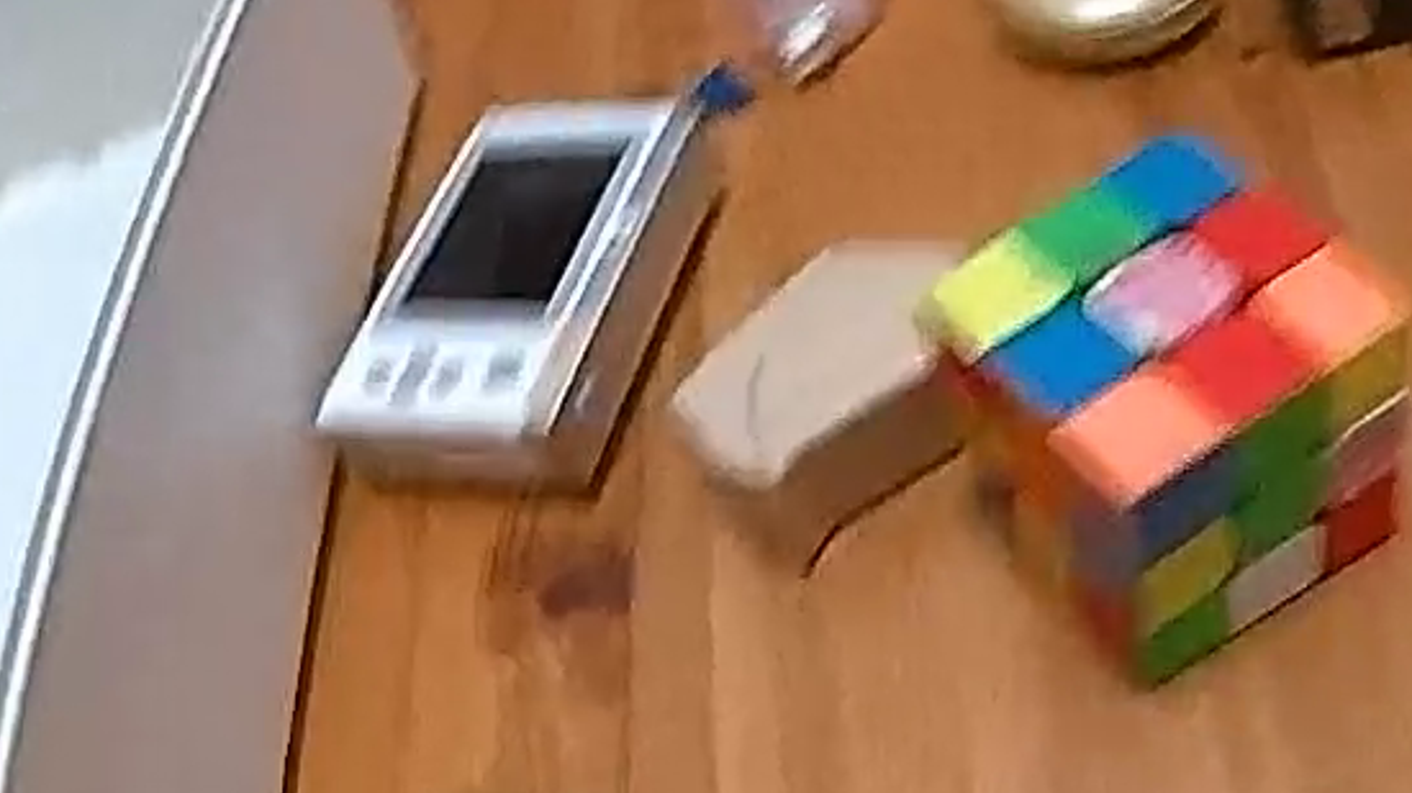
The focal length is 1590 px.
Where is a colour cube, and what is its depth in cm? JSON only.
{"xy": [1174, 373], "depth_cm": 22.7}
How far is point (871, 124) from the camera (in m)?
0.357
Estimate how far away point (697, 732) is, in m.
0.275
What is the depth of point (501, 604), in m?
0.299
